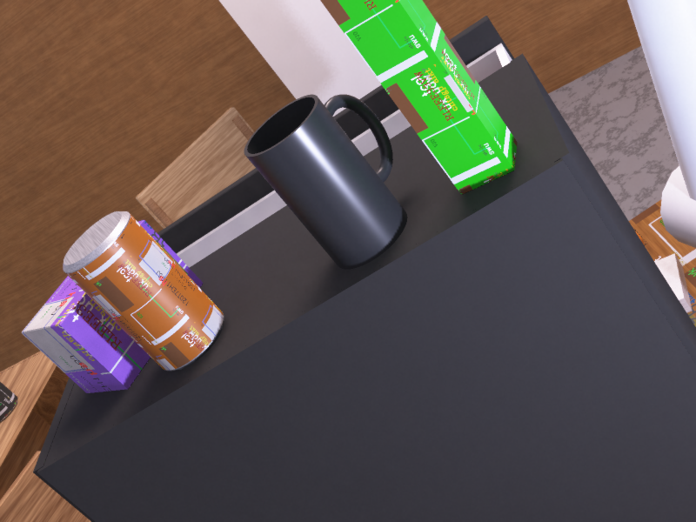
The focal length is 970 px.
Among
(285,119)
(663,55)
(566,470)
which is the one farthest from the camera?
(663,55)

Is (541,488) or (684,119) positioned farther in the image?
(684,119)

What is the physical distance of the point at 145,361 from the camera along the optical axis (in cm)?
82.1

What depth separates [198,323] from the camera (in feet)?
2.49

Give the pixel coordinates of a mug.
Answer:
[330, 177]

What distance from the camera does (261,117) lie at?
402.3cm

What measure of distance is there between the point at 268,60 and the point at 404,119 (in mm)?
1069

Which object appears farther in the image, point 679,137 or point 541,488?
point 679,137

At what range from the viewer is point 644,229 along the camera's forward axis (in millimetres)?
1431

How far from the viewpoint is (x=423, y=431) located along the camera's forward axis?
775 mm

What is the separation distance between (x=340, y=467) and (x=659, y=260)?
2.283ft

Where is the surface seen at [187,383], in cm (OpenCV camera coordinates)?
(-12.4, 9.4, 74.8)

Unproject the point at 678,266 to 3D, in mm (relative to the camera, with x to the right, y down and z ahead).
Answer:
(439, 8, 1288)

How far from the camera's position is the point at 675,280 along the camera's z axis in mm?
1266

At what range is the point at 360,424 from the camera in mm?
770

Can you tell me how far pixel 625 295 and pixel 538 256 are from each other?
0.248 ft

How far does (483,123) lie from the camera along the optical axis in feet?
2.17

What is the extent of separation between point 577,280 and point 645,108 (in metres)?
2.73
